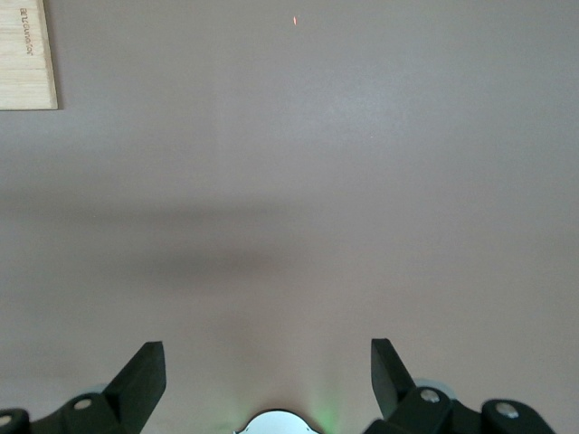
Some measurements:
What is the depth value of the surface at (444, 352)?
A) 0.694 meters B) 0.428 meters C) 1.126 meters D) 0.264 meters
A
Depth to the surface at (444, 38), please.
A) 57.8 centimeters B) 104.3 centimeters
A
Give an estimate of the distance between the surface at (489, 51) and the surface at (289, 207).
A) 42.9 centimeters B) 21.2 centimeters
A
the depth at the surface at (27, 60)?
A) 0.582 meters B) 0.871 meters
A
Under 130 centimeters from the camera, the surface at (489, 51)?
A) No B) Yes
B
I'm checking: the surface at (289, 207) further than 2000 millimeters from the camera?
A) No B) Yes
A
